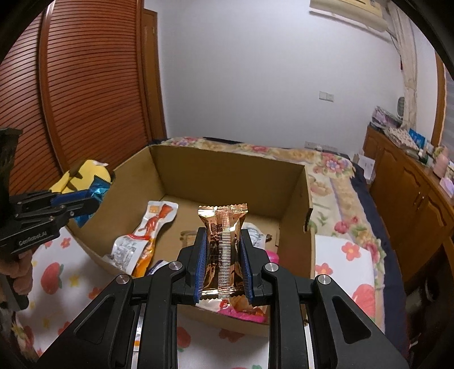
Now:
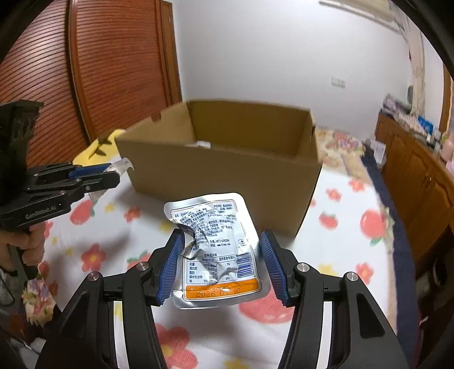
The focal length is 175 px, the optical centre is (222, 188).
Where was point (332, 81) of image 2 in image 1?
[320, 96]
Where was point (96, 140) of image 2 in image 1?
[67, 173]
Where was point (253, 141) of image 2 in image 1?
[230, 197]
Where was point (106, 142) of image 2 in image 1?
[77, 175]
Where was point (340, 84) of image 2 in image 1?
[328, 98]
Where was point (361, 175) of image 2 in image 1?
[351, 202]
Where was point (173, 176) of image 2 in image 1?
hidden
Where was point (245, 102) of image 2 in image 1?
[220, 151]
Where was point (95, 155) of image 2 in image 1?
[67, 188]
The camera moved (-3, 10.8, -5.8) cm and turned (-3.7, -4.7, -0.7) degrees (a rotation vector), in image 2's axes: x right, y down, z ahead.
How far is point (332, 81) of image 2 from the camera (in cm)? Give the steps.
Match in image 1: (320, 96)
Lens distortion: too large to triangulate
Depth by eye ≈ 136.1 cm
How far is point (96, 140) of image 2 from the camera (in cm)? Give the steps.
Match in image 1: (67, 173)
Lens distortion: too large to triangulate
Depth by eye ≈ 64.8 cm
